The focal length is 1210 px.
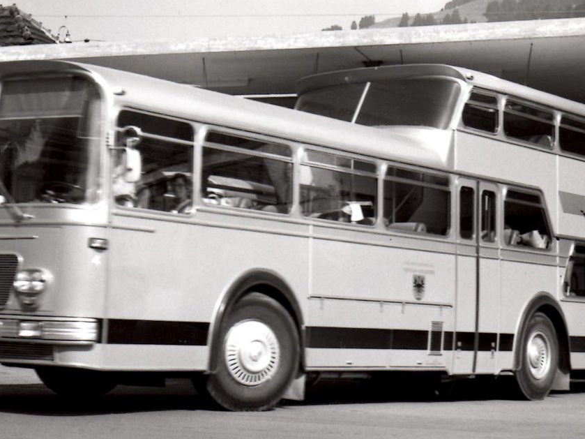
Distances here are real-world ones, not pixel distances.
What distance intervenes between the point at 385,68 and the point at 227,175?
4023 mm

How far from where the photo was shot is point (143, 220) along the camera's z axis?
993 cm

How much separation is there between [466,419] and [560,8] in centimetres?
894

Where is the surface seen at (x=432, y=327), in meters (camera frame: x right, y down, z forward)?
(1.50, 1.16, 13.04)

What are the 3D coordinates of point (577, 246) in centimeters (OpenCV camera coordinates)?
(360, 34, 1543)

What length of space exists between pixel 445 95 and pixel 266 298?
13.0 ft

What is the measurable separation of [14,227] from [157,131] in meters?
1.41

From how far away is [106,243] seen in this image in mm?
9586

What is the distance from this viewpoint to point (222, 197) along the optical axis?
1071 cm

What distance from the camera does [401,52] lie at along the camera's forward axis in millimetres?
19019

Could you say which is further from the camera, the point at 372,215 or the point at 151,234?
the point at 372,215

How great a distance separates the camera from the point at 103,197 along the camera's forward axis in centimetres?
960

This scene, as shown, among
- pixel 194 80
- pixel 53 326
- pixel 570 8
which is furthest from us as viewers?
pixel 194 80

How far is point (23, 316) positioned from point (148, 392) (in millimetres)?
4112

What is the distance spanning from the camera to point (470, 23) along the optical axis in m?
17.9

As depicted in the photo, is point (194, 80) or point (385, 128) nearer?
point (385, 128)

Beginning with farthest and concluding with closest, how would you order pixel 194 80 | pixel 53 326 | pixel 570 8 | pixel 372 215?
pixel 194 80, pixel 570 8, pixel 372 215, pixel 53 326

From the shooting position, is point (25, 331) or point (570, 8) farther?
point (570, 8)

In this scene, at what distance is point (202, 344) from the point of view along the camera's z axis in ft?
33.7

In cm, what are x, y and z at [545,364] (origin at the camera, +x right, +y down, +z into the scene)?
(307, 176, 1481)

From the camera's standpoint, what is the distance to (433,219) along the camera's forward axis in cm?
1315

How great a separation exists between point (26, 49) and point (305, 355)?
10.9m

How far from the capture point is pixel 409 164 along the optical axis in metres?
12.8
